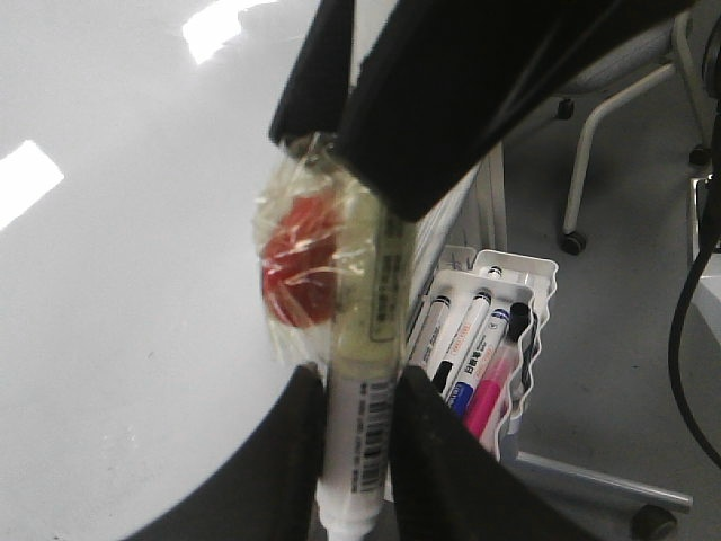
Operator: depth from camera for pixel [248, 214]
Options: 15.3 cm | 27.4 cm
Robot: 27.4 cm
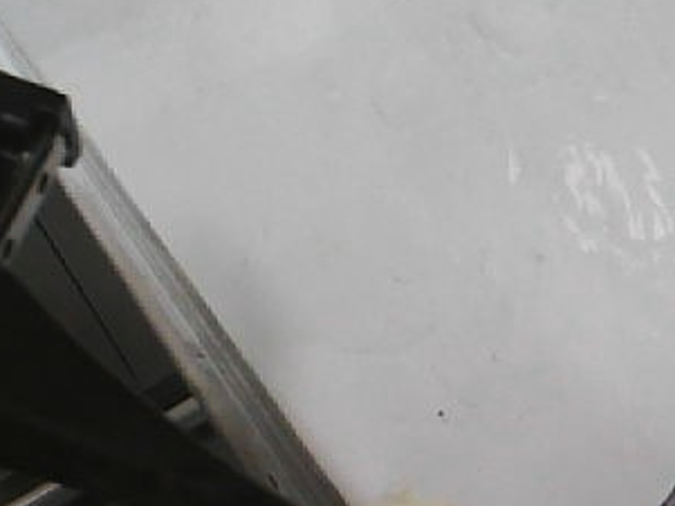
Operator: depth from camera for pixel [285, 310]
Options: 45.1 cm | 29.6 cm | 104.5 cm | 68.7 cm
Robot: 29.6 cm
